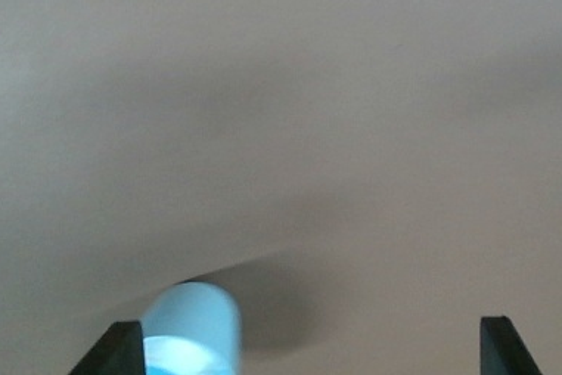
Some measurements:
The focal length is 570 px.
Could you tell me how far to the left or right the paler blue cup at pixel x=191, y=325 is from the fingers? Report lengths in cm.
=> 8.3 centimetres left
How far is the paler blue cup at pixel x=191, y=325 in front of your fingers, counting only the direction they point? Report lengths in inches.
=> 6.4 inches
